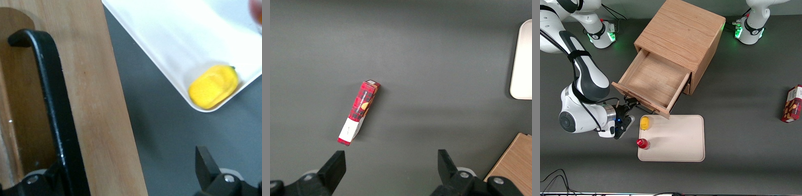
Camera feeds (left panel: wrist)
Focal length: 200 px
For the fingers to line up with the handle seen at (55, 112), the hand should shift 4.2 centimetres left.
